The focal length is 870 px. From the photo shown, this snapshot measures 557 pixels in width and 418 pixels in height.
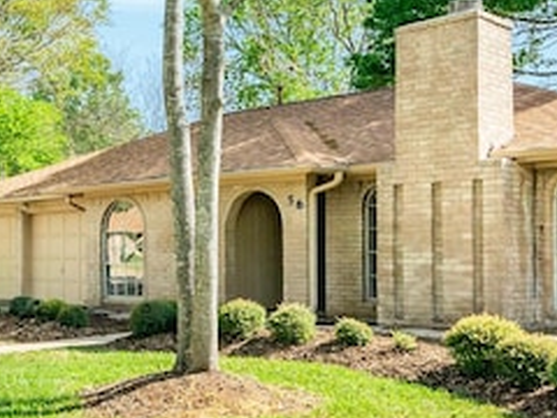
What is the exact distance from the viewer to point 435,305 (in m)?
12.4

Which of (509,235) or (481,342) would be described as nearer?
(481,342)

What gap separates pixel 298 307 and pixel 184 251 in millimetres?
3451

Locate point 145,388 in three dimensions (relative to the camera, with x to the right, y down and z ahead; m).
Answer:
(-1.22, 1.62, 7.92)

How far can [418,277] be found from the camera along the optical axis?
1255cm

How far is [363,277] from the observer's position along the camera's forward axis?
1404 centimetres

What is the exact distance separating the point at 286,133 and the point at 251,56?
42.9ft

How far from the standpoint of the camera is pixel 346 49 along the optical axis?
30.1 m

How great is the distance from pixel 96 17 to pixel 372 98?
7022 mm

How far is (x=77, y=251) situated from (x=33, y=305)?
271 centimetres

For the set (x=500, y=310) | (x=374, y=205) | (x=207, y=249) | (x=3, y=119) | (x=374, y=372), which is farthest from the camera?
(x=3, y=119)

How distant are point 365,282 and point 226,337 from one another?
11.2 feet

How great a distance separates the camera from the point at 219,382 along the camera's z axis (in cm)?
793

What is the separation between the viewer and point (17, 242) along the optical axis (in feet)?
61.9

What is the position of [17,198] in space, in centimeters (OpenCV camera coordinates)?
(-558, -22, 1804)

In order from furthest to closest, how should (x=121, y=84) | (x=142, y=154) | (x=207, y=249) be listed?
(x=121, y=84)
(x=142, y=154)
(x=207, y=249)

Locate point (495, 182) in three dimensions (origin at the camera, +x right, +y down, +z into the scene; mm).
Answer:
(2838, -379, 11853)

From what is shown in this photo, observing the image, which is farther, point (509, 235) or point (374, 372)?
point (509, 235)

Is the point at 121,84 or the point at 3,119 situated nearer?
the point at 3,119

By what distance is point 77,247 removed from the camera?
17509mm

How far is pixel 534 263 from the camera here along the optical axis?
12.2 m

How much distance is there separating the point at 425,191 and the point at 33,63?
7.86 m

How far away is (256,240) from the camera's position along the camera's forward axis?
16175mm
